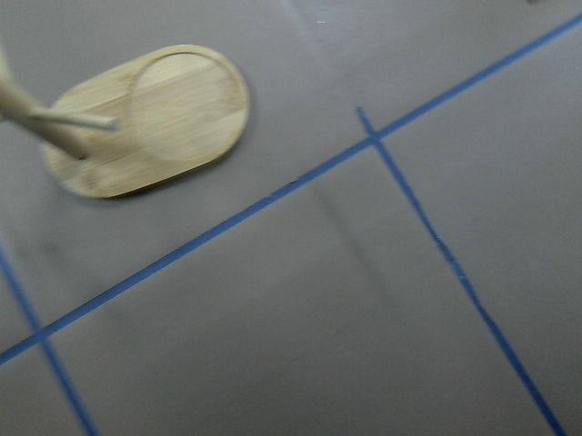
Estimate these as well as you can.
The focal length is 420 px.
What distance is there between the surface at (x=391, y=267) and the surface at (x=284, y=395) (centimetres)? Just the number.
17.3
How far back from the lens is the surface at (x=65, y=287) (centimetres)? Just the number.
43.2
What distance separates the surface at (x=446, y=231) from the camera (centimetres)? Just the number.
46.1
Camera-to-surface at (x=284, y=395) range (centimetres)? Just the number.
43.0
